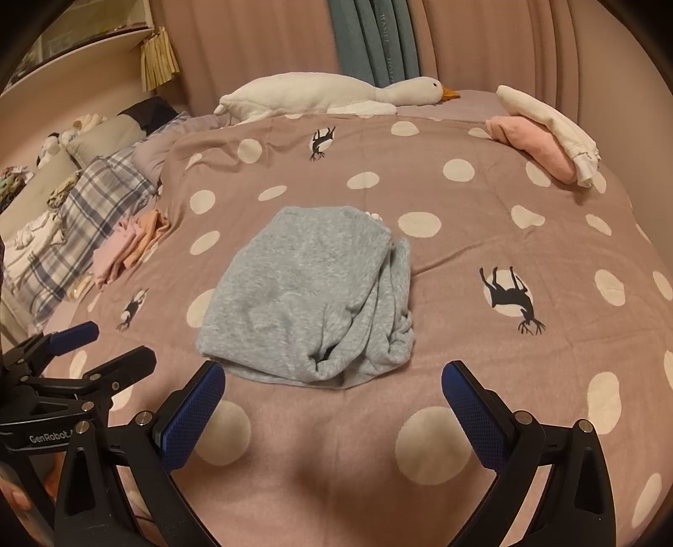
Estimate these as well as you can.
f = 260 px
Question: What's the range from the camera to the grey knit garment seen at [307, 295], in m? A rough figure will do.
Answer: It's about 0.28 meters away.

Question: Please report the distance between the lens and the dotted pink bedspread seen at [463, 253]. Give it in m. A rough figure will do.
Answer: Approximately 0.33 meters.

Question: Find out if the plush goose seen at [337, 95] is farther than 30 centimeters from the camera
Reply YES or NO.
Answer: YES

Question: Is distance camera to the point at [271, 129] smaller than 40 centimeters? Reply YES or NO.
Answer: NO

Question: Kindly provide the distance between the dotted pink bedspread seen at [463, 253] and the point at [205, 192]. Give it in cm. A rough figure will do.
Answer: Just about 59 centimeters.

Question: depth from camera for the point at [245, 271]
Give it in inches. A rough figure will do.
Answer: 11 inches, roughly.

